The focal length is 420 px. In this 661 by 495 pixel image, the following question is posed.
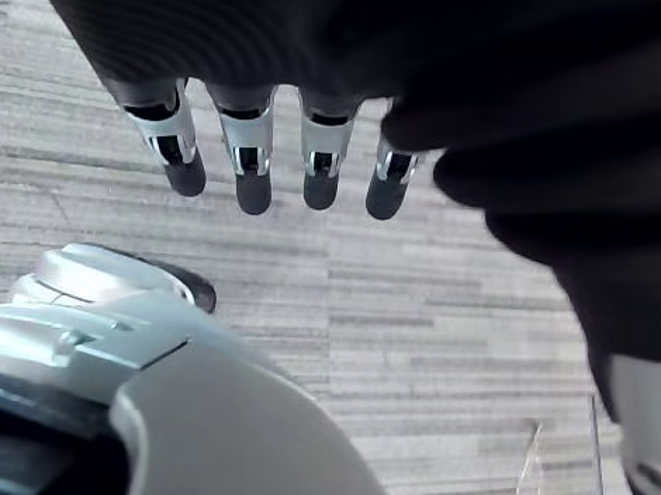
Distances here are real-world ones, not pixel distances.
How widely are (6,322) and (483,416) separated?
0.67 metres

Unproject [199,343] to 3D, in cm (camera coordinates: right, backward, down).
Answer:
(-5.8, -18.7, 4.3)

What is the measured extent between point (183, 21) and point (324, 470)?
121mm

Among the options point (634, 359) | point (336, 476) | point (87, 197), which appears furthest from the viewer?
point (87, 197)

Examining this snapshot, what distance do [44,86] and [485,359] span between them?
0.77m

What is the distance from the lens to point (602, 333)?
0.284ft

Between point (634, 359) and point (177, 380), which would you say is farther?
point (177, 380)

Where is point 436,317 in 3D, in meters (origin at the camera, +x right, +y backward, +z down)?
(0.174, -0.690, 0.114)

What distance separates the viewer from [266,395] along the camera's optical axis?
0.512 ft

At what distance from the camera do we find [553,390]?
2.385 feet

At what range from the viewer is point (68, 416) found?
0.13m

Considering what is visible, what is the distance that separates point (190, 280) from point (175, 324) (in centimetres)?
38.5

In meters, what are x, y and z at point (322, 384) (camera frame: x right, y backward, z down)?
(-0.011, -0.606, 0.198)

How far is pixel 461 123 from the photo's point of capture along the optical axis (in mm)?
60

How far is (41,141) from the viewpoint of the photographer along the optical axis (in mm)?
568

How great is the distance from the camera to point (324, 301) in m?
0.64

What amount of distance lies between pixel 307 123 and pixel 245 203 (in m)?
0.07

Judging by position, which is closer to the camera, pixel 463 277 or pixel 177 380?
pixel 177 380

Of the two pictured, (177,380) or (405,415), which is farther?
(405,415)

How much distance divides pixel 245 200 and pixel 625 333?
6.27 inches

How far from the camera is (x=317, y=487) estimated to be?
11.8 centimetres

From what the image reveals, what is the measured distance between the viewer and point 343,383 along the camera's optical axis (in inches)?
24.26

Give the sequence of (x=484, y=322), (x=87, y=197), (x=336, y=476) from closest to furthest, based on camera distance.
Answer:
(x=336, y=476)
(x=87, y=197)
(x=484, y=322)
